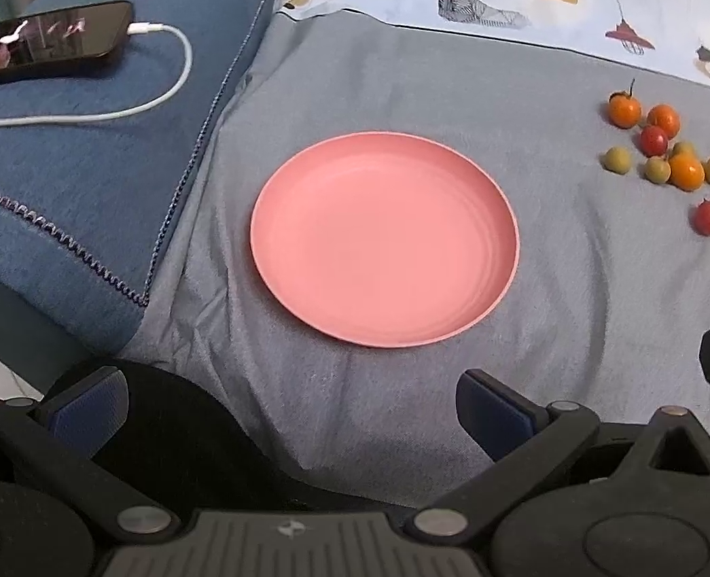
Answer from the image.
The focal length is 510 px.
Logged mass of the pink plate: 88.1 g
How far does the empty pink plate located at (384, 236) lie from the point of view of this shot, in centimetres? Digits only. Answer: 38.8
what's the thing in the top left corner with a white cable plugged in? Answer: a phone
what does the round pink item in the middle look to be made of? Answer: It looks like it's made of plastic.
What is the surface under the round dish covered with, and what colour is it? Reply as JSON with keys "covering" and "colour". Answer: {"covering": "cloth", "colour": "grey"}
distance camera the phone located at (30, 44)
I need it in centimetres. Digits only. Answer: 26.7
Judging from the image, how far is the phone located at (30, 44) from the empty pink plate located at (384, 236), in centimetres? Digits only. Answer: 30.1
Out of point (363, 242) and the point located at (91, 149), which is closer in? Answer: point located at (91, 149)
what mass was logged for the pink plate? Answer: 88.1 g
